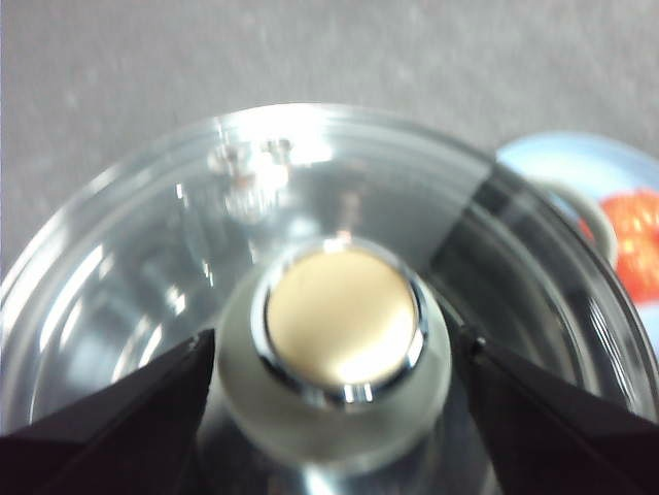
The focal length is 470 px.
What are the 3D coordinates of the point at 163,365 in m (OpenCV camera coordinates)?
(-0.039, 0.027, 0.106)

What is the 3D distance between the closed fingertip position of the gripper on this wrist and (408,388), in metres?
0.03

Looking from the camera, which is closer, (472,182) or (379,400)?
(379,400)

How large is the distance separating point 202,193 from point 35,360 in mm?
95

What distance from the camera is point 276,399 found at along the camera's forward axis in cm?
13.1

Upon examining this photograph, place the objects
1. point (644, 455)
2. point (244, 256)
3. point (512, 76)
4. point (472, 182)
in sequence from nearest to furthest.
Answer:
point (644, 455), point (472, 182), point (244, 256), point (512, 76)

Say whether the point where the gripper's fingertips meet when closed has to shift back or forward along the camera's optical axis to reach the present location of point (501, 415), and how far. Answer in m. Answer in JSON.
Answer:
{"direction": "back", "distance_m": 0.026}

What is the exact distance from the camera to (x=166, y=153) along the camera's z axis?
0.694 ft

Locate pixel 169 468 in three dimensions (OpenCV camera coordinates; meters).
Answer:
(-0.037, 0.048, 0.103)

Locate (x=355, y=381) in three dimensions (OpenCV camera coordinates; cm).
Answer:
(0.5, 3.3, 11.7)

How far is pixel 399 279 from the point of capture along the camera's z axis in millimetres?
131

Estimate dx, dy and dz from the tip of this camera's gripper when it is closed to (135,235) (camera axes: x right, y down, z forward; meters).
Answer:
(-0.089, -0.032, 0.074)

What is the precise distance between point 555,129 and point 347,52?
205 millimetres

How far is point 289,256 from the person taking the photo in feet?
0.44

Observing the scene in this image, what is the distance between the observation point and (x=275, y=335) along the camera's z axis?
12.1 cm

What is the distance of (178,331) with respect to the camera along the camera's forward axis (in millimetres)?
237

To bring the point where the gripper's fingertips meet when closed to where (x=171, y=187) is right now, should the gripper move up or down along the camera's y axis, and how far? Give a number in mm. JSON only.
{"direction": "up", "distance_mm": 54}

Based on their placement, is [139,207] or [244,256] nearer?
[139,207]

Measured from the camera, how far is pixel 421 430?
0.439 ft

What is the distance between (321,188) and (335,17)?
1.020 ft

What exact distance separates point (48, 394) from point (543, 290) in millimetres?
208

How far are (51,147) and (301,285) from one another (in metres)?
0.34

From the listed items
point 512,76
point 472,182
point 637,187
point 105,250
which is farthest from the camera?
point 512,76

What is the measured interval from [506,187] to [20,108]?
0.39 m

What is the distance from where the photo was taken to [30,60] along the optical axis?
41.5 centimetres

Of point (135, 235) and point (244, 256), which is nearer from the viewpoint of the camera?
point (135, 235)

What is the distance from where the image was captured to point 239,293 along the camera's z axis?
0.499ft
